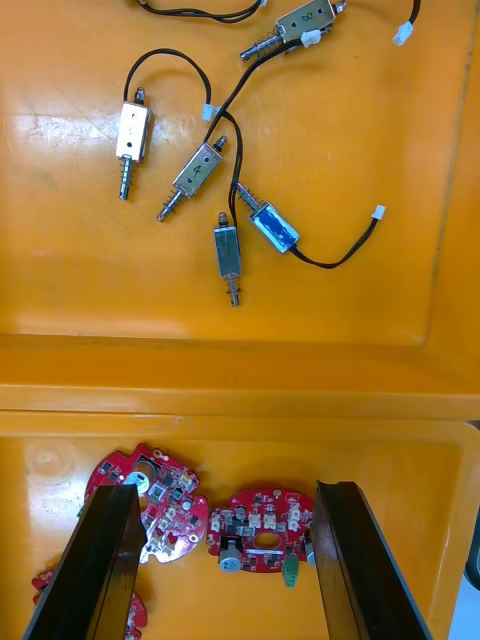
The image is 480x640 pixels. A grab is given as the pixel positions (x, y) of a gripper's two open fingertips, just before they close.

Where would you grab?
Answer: [[200, 261], [256, 258]]

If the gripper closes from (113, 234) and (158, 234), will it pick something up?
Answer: No

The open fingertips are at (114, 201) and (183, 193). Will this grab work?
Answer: No

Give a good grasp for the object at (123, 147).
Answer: [[103, 142], [164, 155]]

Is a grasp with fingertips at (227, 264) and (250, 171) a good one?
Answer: No

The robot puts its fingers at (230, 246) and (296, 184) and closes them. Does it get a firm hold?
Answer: No

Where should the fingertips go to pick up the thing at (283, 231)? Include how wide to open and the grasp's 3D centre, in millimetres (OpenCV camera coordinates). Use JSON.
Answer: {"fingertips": [[254, 242], [294, 212]], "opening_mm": 30, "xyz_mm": [27, -51, 243]}

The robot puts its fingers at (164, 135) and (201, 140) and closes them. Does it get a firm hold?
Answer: No

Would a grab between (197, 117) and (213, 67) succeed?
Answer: No

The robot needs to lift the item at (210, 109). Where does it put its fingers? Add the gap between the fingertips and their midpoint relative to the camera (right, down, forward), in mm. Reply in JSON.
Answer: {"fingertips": [[181, 98], [229, 86]], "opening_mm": 28, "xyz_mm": [-14, -124, 223]}

